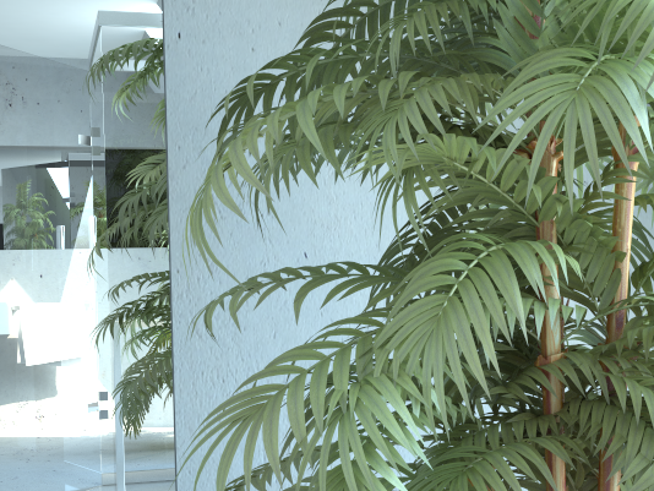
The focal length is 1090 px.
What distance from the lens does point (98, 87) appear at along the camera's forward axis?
228 centimetres

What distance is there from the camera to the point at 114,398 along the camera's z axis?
2268 mm

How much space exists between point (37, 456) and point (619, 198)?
141 centimetres

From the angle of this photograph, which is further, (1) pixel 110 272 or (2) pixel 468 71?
(1) pixel 110 272

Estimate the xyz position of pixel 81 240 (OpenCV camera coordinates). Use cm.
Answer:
(-50, -1, 226)

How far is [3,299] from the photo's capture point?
222 centimetres

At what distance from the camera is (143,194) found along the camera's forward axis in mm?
2296

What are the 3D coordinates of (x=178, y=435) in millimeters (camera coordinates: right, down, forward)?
(-312, 399, 2283)

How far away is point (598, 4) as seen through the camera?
1028 mm

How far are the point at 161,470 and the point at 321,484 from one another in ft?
4.31

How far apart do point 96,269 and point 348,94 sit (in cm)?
119

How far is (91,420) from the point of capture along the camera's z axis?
2.25m

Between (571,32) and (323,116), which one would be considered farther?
(323,116)

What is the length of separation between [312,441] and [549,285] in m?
0.39

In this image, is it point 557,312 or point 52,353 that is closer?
point 557,312

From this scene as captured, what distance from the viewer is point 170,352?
2.30 m

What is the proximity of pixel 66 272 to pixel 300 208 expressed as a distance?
505 millimetres

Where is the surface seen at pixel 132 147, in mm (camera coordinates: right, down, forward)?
(-401, -202, 2292)

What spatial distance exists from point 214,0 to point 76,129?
1.30 ft

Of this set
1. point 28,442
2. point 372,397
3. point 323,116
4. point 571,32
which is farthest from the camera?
point 28,442

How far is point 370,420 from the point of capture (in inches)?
41.3

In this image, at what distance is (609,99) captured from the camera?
95cm

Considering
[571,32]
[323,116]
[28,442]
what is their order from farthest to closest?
[28,442]
[323,116]
[571,32]
